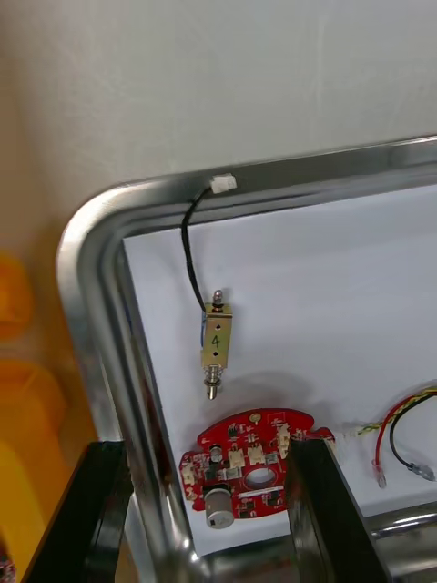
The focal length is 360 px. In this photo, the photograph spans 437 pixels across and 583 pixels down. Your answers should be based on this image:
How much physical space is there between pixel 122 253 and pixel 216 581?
210 millimetres

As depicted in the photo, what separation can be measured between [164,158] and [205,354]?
3.90 inches

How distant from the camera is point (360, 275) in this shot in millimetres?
196

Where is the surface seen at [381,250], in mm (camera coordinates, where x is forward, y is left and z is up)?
(194, -94, 18)

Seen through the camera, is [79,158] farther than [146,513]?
No

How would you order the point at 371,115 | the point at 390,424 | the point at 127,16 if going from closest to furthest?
the point at 127,16 < the point at 371,115 < the point at 390,424

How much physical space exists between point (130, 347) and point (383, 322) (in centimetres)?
14.2

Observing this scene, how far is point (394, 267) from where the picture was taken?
0.20 metres

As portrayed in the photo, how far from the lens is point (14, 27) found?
155 millimetres

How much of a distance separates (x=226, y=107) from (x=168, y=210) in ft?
0.20

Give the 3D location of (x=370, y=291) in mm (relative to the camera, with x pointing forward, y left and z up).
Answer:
(198, -90, -5)

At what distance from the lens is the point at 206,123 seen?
0.564 ft

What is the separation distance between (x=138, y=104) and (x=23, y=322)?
120 mm

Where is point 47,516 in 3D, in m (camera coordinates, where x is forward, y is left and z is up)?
(0.141, 0.064, -0.093)

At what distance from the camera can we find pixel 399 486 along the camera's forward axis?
9.25 inches

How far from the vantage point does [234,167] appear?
0.15 metres

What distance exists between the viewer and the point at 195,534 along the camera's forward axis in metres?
0.23

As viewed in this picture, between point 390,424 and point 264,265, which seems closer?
point 264,265

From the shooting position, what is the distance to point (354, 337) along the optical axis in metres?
0.20

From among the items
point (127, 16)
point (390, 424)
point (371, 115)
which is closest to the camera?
point (127, 16)

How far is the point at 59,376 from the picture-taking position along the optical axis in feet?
0.64

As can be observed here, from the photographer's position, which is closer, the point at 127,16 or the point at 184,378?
the point at 127,16

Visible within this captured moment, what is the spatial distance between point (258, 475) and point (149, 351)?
0.337 feet
